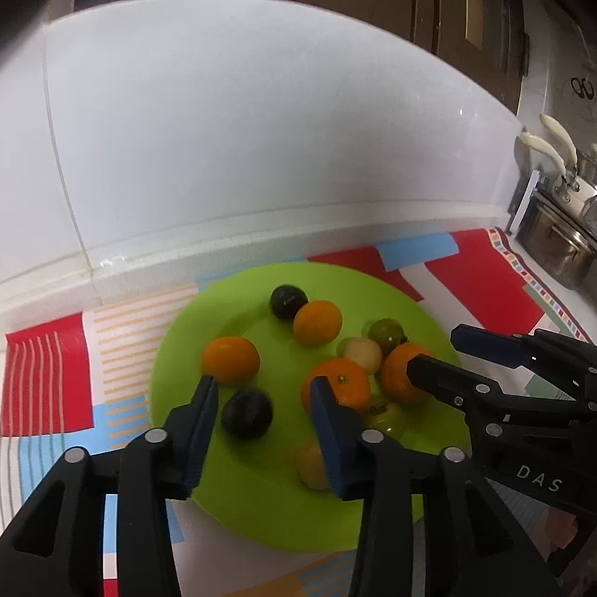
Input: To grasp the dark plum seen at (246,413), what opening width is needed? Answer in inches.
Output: Somewhere near 1.1 inches.
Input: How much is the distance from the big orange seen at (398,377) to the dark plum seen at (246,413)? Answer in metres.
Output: approx 0.096 metres
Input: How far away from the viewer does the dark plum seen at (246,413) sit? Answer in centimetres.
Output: The camera is 14.3 centimetres from the dark plum seen at (246,413).
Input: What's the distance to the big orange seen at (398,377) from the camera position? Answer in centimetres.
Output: I'd say 15.9 centimetres.
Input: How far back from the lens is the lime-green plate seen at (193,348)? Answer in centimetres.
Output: It's about 18.3 centimetres away.
